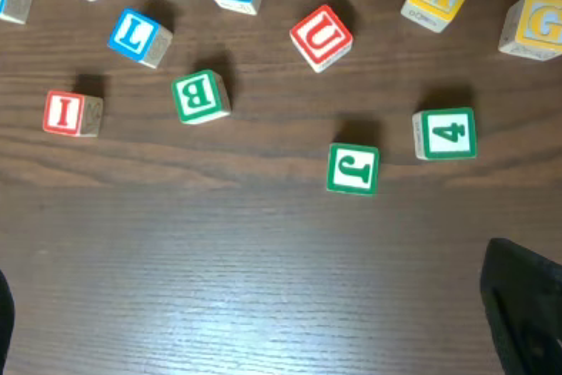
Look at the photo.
From this photo, how wide is the red-lettered cube at (323,37)?
(A) 5.1 centimetres
(B) 3.1 centimetres
(C) 1.8 centimetres
-> (B) 3.1 centimetres
